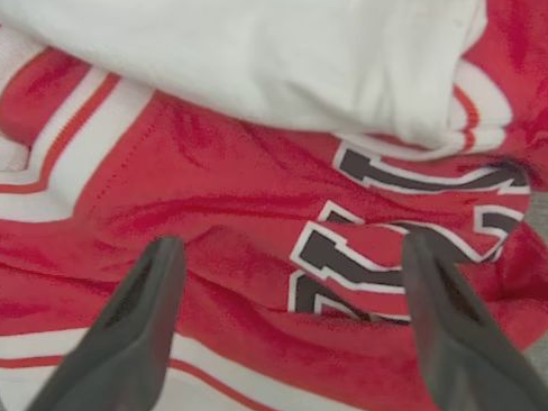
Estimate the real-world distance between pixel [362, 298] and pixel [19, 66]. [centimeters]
Somewhere around 11.3 cm.
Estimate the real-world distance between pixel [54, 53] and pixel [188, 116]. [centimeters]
Somewhere around 4.2 cm.
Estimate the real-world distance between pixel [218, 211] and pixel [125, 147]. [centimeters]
Somewhere around 2.9 cm.
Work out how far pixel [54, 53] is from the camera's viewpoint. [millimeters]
It's roughly 150 mm from the lens.
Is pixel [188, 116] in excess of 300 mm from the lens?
No
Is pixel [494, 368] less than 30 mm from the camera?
No
